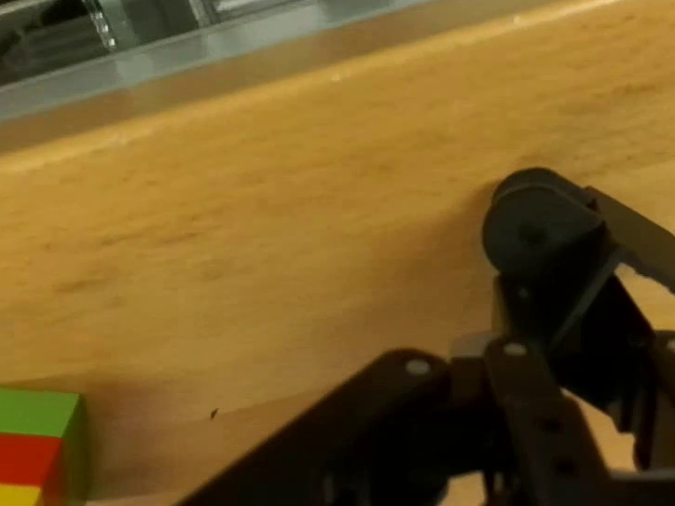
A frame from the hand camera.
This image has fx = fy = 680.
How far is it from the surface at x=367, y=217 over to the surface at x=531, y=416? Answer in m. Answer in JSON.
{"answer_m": 0.126}
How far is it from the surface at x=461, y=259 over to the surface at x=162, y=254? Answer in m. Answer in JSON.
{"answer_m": 0.096}
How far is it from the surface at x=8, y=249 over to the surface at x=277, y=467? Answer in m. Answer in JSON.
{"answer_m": 0.160}
